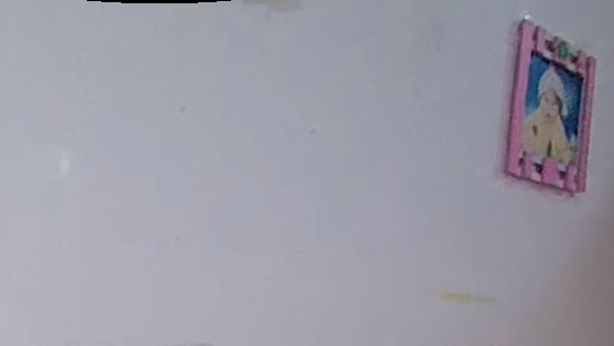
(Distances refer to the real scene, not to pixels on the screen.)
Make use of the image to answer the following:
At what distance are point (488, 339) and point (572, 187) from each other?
441 millimetres

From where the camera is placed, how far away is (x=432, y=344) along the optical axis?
1498mm

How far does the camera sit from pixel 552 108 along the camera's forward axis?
1.473m

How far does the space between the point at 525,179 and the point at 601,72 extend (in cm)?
52.2

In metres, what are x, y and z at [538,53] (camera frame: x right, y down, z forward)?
(0.528, -0.272, 1.427)

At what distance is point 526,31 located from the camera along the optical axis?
4.600 ft

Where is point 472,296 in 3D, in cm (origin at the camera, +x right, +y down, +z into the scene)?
(39.1, 29.2, 147.8)

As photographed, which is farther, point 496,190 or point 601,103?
point 601,103

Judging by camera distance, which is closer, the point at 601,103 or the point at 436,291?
the point at 436,291

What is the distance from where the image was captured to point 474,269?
4.877 feet

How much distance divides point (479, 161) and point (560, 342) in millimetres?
438

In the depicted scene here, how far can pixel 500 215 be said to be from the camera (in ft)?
4.699

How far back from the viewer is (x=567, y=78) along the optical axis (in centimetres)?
150.8

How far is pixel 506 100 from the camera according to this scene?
4.443ft

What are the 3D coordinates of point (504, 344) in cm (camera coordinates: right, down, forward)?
(43.9, 38.1, 139.2)

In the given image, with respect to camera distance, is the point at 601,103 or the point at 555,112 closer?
the point at 555,112

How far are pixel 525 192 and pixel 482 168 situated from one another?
131 mm

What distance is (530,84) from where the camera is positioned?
1.416 metres

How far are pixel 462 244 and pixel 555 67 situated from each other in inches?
18.61

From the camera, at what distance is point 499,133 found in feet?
4.488

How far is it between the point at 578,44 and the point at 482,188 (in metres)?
0.446
